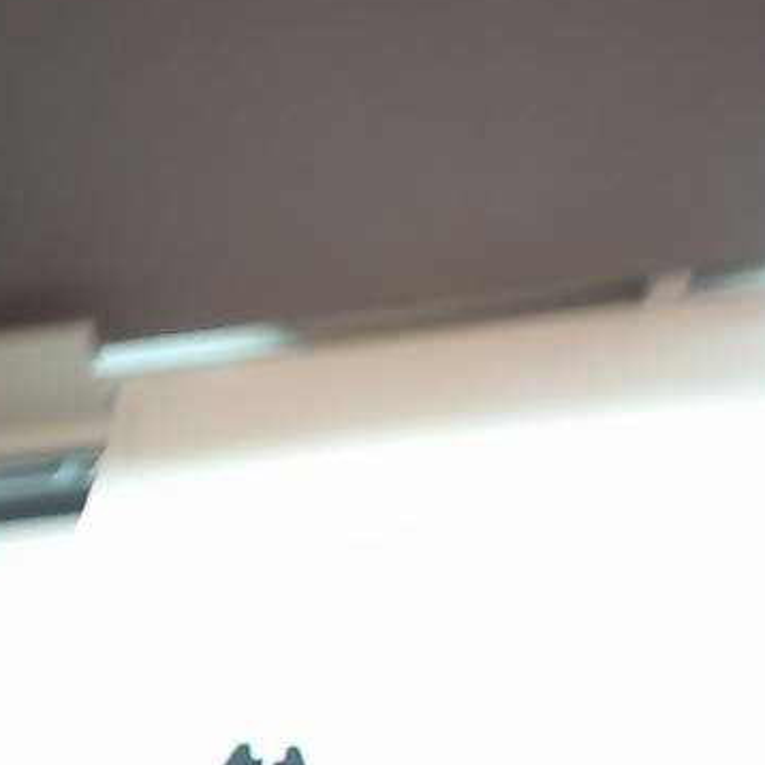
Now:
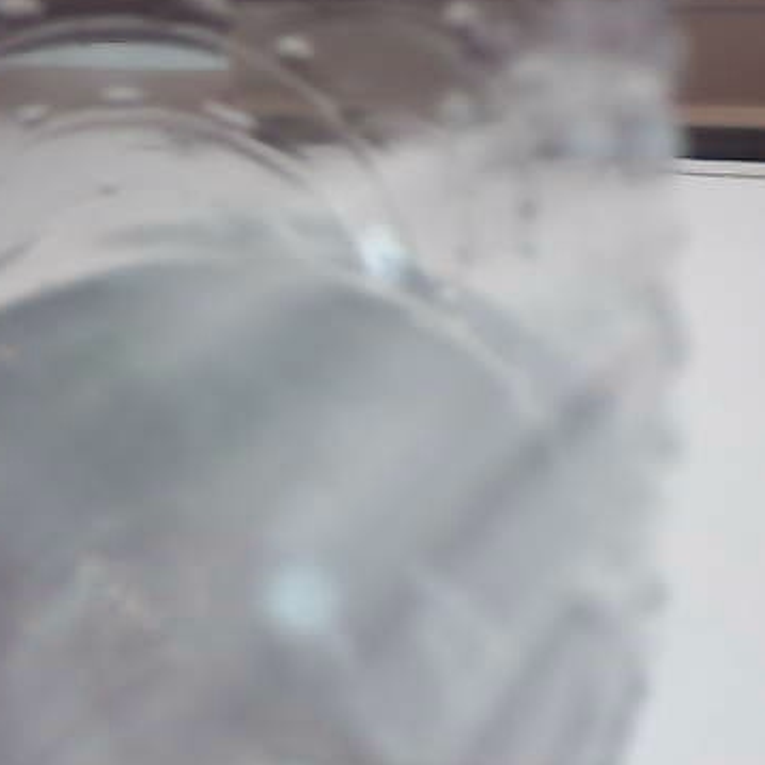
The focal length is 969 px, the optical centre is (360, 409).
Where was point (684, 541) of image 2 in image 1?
out of view
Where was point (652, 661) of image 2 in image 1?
out of view
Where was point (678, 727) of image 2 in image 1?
out of view
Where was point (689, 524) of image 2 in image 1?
out of view
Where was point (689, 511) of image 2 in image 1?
out of view
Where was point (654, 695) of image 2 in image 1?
out of view
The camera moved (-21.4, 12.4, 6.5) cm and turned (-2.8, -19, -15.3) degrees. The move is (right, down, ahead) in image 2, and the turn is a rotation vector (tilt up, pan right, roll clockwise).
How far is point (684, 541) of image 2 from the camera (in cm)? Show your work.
Same point in image 1: out of view, so can't triangulate
Estimated depth ≈ 23.7 cm
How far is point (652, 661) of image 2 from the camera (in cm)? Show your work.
Same point in image 1: out of view, so can't triangulate
Estimated depth ≈ 20.7 cm
